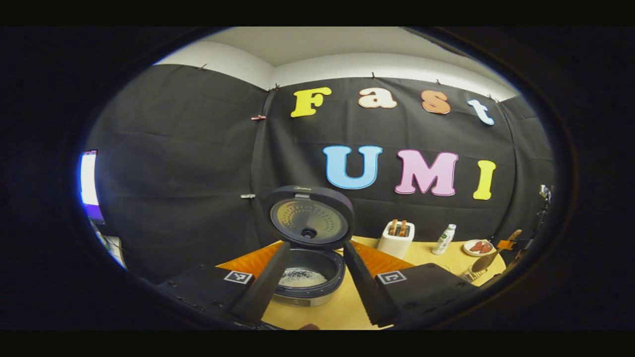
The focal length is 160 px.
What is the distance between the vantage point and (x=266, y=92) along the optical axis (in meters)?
1.139

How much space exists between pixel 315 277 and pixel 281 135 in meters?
1.020

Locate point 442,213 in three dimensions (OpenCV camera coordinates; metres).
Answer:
(0.754, 0.227, 0.716)

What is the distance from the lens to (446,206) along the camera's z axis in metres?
0.704

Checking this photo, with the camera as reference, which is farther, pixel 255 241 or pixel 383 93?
pixel 255 241

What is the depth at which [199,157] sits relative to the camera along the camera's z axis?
2.546 feet

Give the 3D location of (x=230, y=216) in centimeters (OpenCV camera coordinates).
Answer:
(-64.0, 30.3, 101.7)

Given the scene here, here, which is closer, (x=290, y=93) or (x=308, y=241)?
(x=308, y=241)

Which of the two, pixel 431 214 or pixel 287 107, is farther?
pixel 287 107

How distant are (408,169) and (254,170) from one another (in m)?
1.065

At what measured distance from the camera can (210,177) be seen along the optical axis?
33.95 inches

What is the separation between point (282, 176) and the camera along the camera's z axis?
1.127 m

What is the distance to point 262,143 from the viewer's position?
1125mm

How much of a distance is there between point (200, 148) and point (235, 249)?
903mm

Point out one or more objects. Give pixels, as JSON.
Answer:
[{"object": "chopstick holder", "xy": [467, 273]}, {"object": "wooden spoon", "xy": [488, 257]}, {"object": "counter", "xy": [342, 310]}]

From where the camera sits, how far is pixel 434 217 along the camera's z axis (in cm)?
74.2

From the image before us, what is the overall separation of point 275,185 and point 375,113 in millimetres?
896

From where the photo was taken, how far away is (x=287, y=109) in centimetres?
106.2
